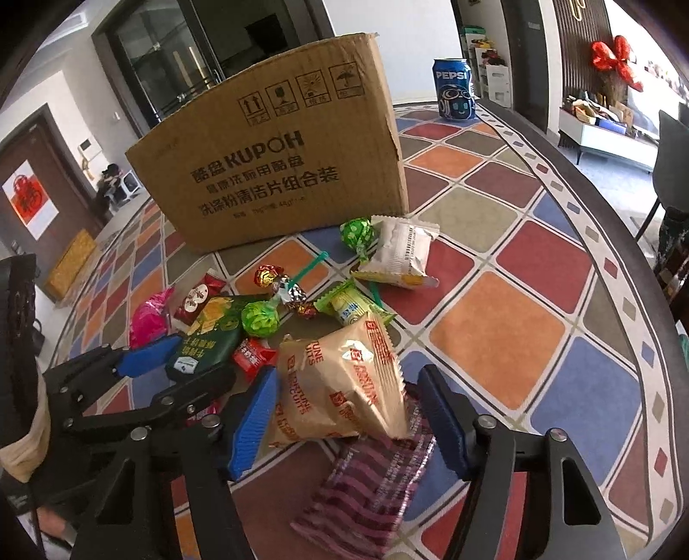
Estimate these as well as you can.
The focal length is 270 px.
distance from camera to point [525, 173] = 21.5 centimetres
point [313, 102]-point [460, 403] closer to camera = point [460, 403]
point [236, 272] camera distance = 22.8 centimetres
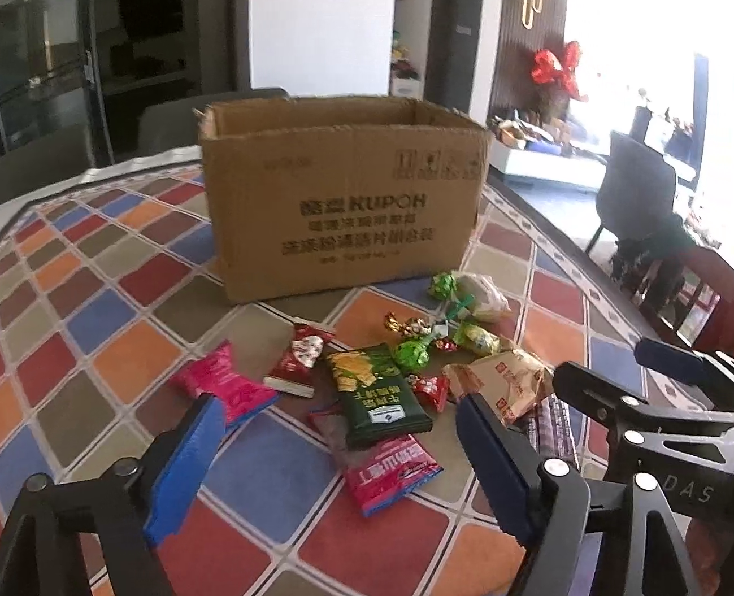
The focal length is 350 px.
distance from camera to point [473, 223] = 30.8 centimetres
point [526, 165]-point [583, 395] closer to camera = point [583, 395]
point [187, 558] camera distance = 13.5 centimetres
